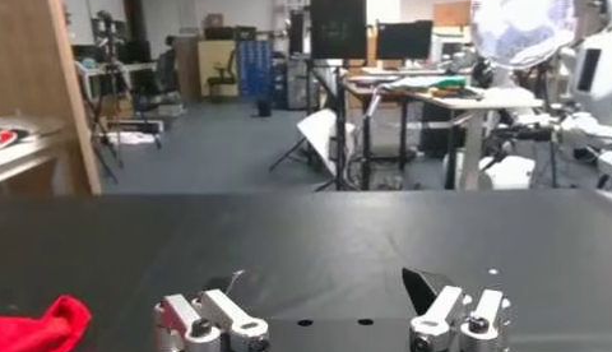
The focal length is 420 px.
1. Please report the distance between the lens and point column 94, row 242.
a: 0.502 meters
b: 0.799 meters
a: 0.502 meters
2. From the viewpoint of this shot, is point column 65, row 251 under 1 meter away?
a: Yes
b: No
a: Yes
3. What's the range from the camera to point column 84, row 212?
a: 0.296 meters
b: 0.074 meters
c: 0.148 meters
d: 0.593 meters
d: 0.593 meters
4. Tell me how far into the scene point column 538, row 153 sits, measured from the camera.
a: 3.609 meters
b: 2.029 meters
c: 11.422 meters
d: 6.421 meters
a: 3.609 meters
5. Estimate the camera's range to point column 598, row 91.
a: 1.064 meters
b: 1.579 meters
b: 1.579 meters
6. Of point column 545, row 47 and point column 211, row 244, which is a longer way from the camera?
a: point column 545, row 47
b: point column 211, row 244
a: point column 545, row 47
